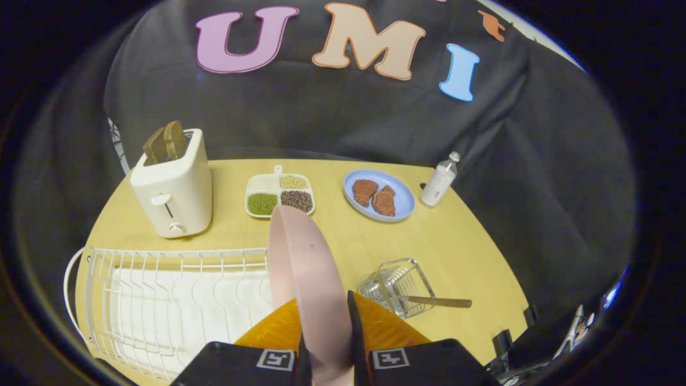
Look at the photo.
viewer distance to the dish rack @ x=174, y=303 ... 8.3 inches
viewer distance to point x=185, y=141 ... 12.7 inches
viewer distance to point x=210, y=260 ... 12.1 inches
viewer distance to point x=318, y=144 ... 30.7 inches
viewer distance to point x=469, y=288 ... 15.8 inches
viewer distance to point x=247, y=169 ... 22.8 inches
